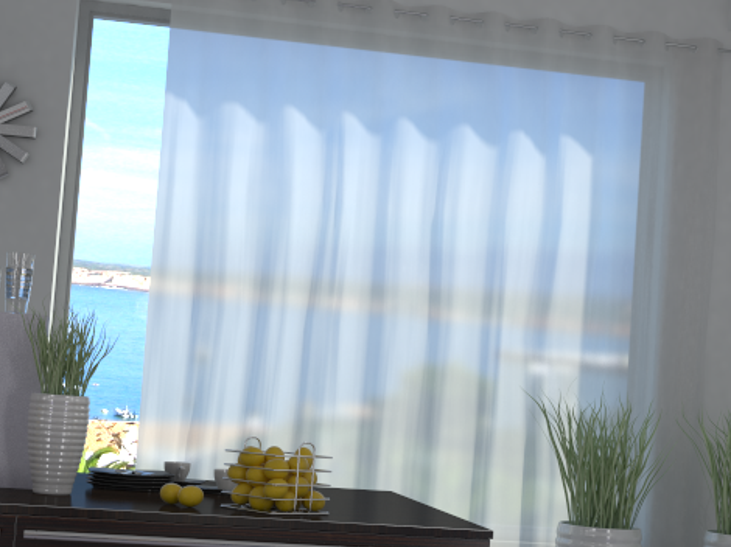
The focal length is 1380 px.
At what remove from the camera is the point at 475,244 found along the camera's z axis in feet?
22.3

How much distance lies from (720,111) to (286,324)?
253 centimetres

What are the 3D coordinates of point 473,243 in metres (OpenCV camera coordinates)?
(0.53, -0.15, 6.80)

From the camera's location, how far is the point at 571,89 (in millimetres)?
7007

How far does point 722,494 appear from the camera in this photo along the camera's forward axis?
6349 mm

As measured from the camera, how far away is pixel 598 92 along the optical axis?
22.8ft

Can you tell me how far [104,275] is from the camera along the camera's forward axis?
670cm

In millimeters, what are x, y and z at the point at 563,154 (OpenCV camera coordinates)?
(999, -598, 6962)

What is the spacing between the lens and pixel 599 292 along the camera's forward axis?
22.7 ft

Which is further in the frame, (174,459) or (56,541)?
(174,459)

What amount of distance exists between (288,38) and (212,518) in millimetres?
4030

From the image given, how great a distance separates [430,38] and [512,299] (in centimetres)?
135

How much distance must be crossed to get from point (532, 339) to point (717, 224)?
1.19m

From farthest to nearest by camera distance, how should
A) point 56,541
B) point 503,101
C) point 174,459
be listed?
1. point 503,101
2. point 174,459
3. point 56,541

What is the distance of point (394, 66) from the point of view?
6825mm

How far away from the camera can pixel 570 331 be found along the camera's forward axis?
6.86 m

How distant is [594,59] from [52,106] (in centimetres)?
268

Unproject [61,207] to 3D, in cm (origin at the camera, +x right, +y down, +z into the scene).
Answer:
(-145, -31, 660)

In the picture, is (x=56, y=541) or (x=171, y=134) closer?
(x=56, y=541)

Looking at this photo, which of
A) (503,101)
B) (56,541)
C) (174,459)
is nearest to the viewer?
(56,541)

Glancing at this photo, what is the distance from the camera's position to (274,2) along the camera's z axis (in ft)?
22.0

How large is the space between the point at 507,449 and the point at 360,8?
7.51 feet
